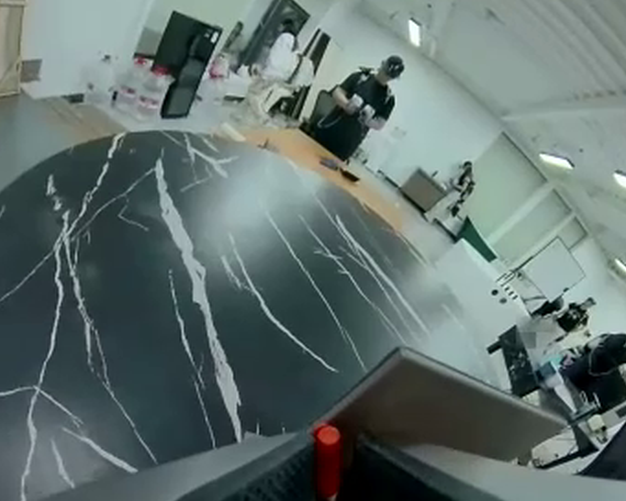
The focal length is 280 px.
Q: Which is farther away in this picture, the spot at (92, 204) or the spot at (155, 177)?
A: The spot at (155, 177)
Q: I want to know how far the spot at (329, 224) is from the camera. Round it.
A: About 50 centimetres
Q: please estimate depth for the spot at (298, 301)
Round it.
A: About 31 centimetres
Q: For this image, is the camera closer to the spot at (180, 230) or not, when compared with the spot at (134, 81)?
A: Yes
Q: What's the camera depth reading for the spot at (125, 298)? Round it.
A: About 20 centimetres
